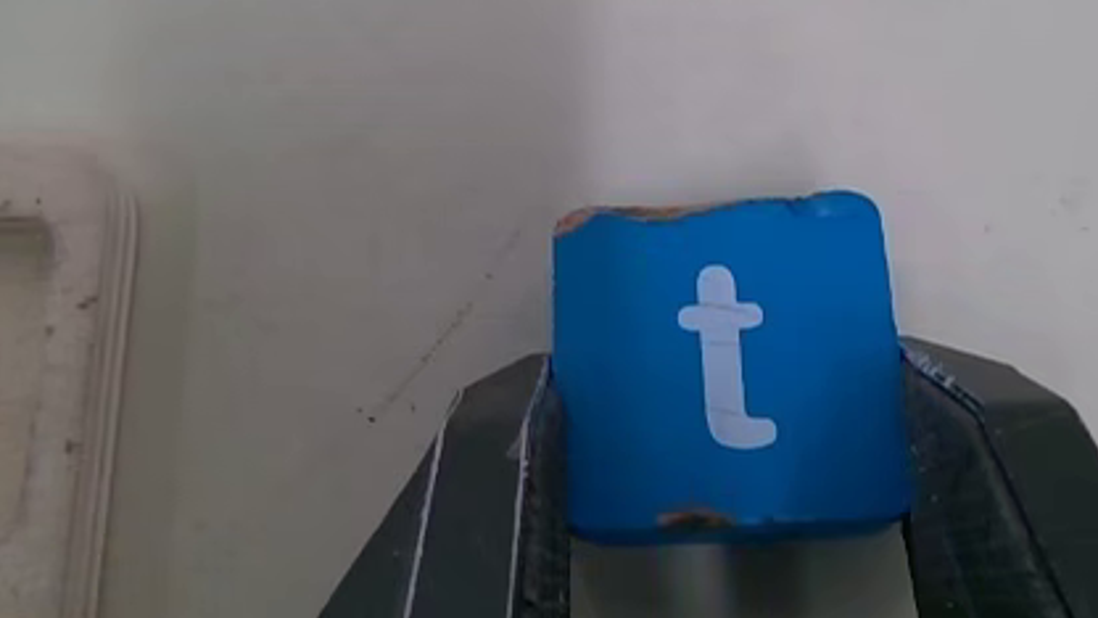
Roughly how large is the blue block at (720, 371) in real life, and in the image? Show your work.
Actual span: about 3.0 cm
Edge pixels: (558, 383), (898, 358)
Apparent span = sqrt((898 - 558)^2 + (383 - 358)^2) = 341 px
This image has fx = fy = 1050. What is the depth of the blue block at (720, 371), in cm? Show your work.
Distance from the camera = focal length * actual span / apparent span = 1050 * 3.0 / 341 = 9.2 cm
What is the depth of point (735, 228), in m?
0.097
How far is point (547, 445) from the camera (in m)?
0.084
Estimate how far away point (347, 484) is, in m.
0.105
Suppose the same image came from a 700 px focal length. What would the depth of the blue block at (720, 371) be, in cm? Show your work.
Distance from the camera = focal length * actual span / apparent span = 700 * 3.0 / 341 = 6.2 cm
